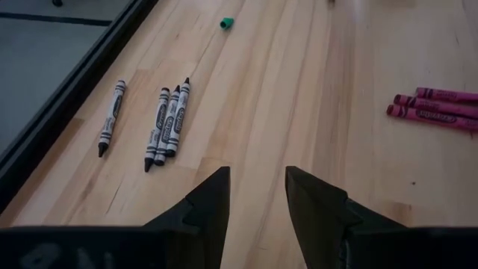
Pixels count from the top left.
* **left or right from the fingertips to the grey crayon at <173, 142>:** Left.
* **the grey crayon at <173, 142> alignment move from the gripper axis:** Left: 7.0 cm and down: 2.2 cm.
